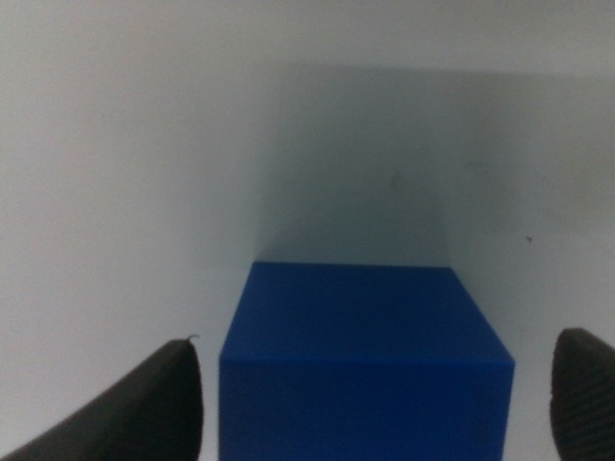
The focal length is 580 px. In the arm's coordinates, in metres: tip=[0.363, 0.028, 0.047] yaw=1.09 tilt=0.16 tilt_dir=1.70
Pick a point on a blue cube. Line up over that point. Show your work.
Blue cube: pixel (363, 365)
Spot straight below the gripper: (375, 381)
Offset right in the picture ~ -0.004 m
Offset up in the picture ~ 0.009 m
Picture right, in the arm's axes = (cos(yaw), sin(yaw)) = (cos(1.09), sin(1.09)) = (0.462, 0.887)
Picture up, in the arm's axes = (-sin(yaw), cos(yaw)) = (-0.887, 0.462)
Move = offset right * picture right + offset up * picture up = -0.004 * (0.462, 0.887) + 0.009 * (-0.887, 0.462) = (-0.010, 0.001) m
Goal = tip + move = (0.363, 0.028) + (-0.010, 0.001) = (0.353, 0.029) m
Length of the move = sqrt((-0.010)**2 + 0.001**2) = 0.010 m
Lined up before moving (within 0.02 m)? 0.010 < 0.02, so yes
